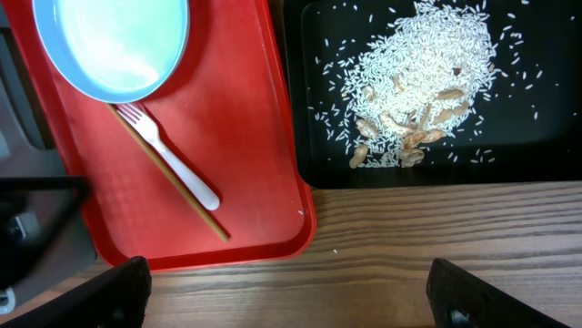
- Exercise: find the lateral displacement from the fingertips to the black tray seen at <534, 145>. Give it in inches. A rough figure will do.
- right: 9 in
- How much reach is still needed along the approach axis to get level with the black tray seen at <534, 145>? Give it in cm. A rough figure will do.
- 18 cm
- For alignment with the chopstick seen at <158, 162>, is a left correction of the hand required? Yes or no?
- yes
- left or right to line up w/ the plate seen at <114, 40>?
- left
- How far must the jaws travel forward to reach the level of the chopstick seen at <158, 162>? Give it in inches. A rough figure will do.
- 10 in
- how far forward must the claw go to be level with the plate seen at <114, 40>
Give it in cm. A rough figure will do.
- 28 cm
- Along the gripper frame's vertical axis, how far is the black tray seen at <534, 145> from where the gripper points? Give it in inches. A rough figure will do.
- down: 1 in
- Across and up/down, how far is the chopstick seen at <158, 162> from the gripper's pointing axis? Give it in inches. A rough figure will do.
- left: 6 in, down: 3 in
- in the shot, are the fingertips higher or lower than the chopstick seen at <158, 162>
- lower
